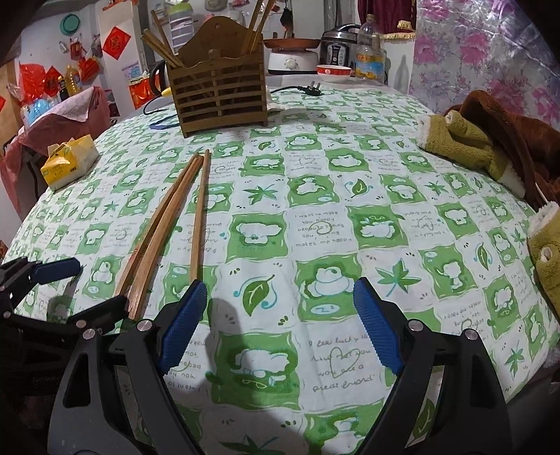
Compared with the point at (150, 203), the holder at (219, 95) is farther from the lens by 3 inches.
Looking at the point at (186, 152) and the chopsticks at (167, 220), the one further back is the point at (186, 152).
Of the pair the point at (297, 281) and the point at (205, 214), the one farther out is the point at (205, 214).
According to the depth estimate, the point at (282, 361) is 4 inches from the camera.
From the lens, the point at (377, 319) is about 3 inches away.
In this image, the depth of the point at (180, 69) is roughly 9 inches.
